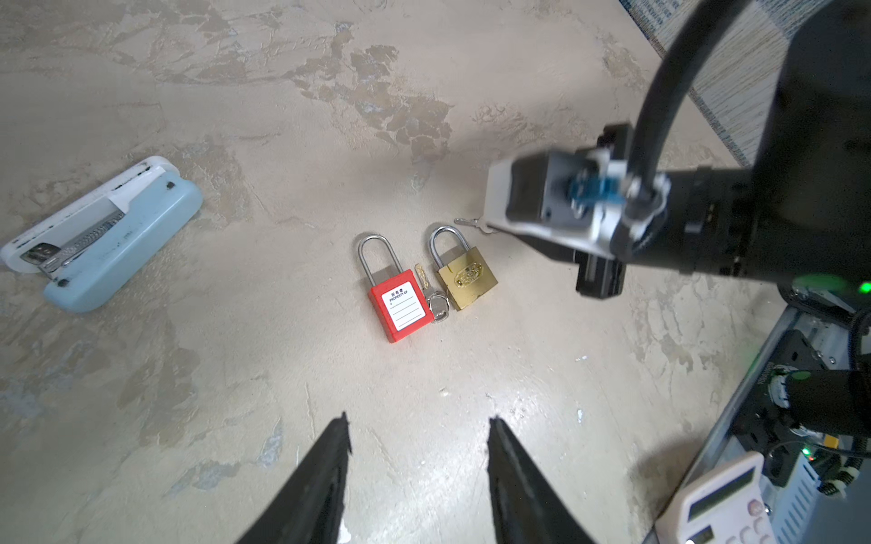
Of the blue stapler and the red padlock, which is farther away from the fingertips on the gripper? the blue stapler
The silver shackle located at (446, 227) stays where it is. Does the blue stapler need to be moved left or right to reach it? right
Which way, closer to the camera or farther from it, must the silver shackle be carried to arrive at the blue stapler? closer
